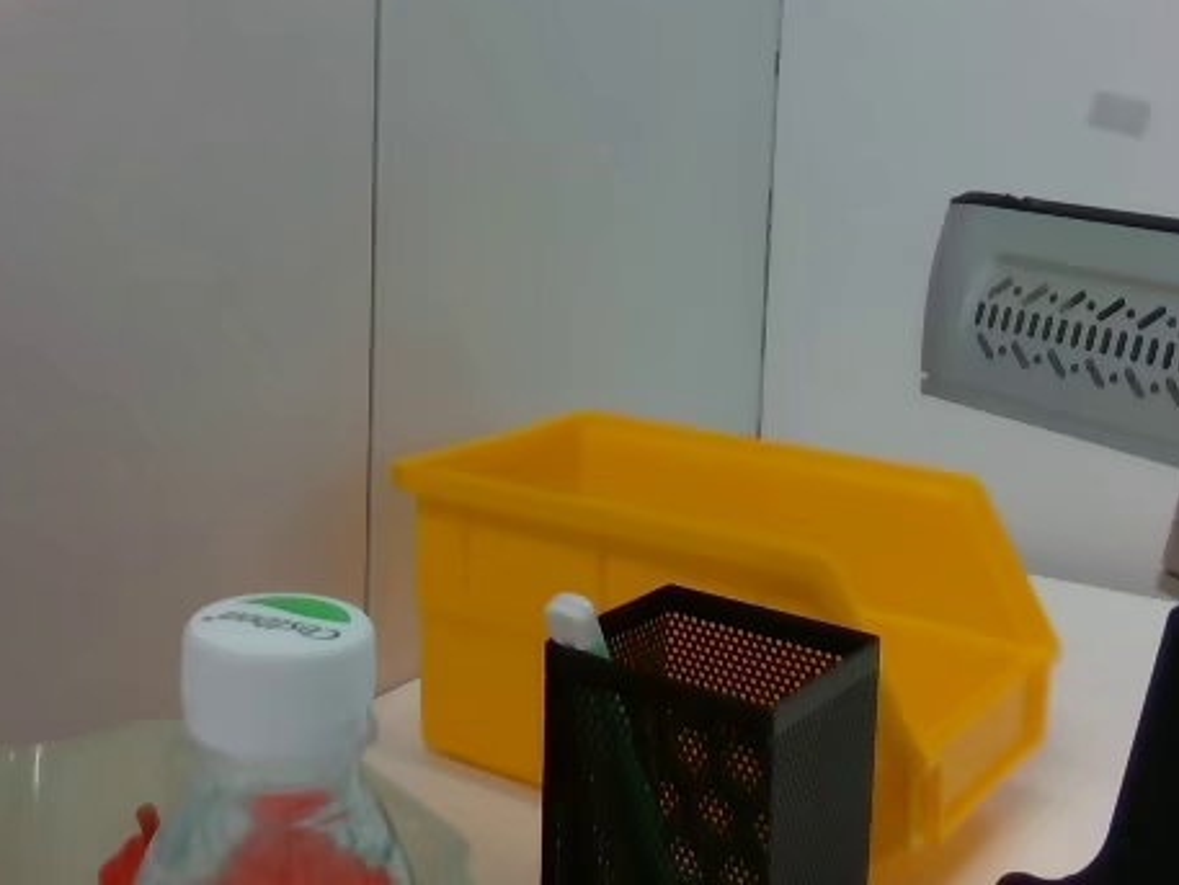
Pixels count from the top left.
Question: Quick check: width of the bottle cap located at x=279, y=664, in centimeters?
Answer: 3 centimeters

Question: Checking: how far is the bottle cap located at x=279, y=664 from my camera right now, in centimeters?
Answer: 24 centimeters

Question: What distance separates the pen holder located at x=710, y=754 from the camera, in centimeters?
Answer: 42 centimeters

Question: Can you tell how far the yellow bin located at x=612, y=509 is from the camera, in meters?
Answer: 0.55 meters

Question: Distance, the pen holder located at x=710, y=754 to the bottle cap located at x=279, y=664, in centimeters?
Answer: 21 centimeters

